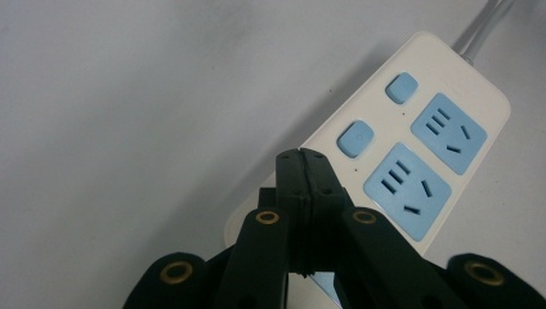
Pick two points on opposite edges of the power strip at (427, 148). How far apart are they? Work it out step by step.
Physical size ≈ 7.0 cm
Opposite edges: (359, 89), (467, 182)
Size in the image = √((467 - 359)² + (182 - 89)²) = 143 px
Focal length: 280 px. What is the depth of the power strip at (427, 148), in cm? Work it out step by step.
Depth = focal length × physical size / size in the image = 280 × 7.0 / 143 = 13.7 cm
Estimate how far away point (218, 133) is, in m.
0.150
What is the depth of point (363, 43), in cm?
18.9
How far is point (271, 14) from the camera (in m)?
0.182
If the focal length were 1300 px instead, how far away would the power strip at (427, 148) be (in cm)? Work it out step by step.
Depth = focal length × physical size / size in the image = 1300 × 7.0 / 143 = 63.6 cm
